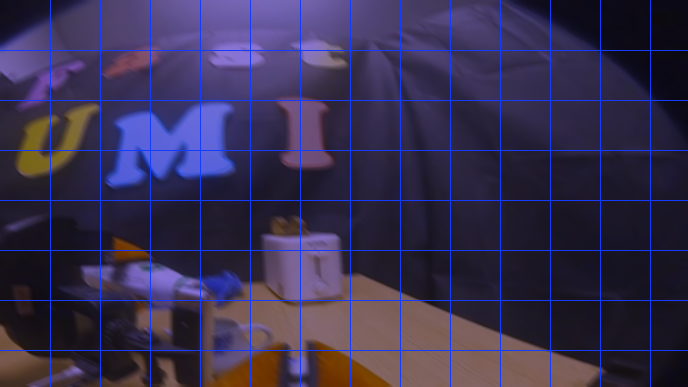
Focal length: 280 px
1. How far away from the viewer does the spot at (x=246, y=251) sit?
68.5 cm
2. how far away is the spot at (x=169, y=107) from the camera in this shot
68.6 cm
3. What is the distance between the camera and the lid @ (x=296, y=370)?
9.5 cm
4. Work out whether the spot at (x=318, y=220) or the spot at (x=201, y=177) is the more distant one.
the spot at (x=318, y=220)
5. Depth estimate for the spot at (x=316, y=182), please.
78.7 cm
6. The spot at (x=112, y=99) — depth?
63.6 cm
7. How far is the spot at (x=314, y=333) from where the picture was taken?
33.7 cm
